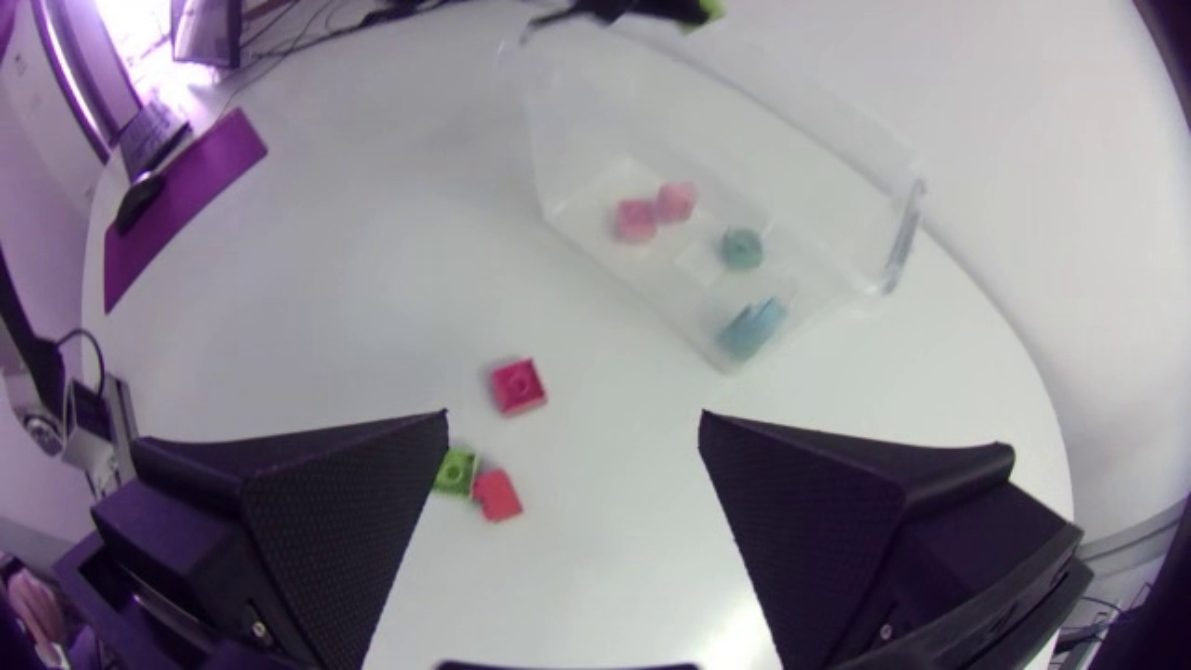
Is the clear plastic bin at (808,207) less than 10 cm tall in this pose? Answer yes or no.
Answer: no
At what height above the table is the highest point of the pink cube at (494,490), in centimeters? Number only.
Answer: 3.1
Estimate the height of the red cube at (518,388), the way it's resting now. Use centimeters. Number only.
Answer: 2.2
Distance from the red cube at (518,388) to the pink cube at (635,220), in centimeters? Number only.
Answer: 14.2
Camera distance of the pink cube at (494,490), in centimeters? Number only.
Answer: 24.6
